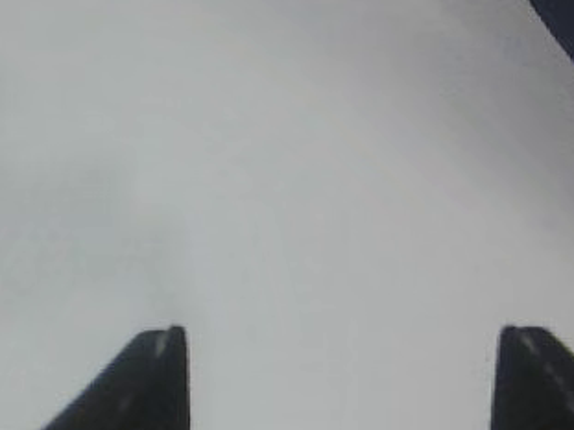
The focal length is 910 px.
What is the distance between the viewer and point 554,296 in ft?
1.318

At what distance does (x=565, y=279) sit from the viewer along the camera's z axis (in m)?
0.402

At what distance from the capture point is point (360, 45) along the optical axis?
0.462 metres

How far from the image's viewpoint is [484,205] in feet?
1.382

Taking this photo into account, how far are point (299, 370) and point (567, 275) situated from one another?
5.11 inches

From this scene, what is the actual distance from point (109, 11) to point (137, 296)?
16.8 centimetres

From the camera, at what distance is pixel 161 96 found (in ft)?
1.617

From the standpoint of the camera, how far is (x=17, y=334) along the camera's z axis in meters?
0.483

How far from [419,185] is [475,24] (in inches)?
3.42

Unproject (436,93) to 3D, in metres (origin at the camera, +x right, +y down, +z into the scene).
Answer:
(0.074, -0.060, 0.442)

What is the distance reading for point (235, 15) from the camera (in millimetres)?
491

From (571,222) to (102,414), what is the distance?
0.338 metres

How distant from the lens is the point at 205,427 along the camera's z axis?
0.438 m

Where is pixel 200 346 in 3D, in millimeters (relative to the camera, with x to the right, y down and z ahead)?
(-42, 63, 449)

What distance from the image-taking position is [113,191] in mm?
487

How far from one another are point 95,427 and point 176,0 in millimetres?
432

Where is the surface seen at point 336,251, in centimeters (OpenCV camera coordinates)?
(2.4, 1.8, 43.9)

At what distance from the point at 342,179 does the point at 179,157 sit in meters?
0.091
